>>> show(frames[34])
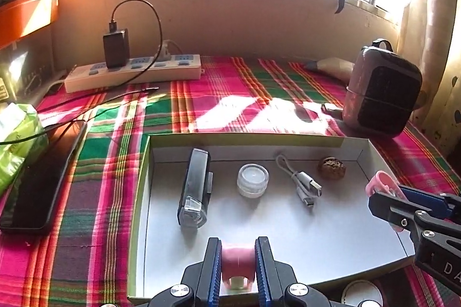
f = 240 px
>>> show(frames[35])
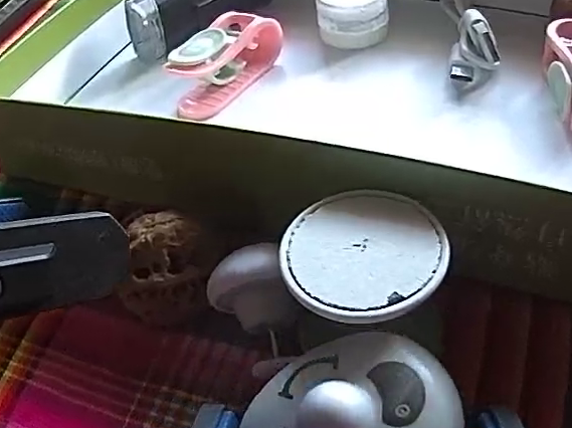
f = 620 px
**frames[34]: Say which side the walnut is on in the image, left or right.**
Right.

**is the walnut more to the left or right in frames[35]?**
Left.

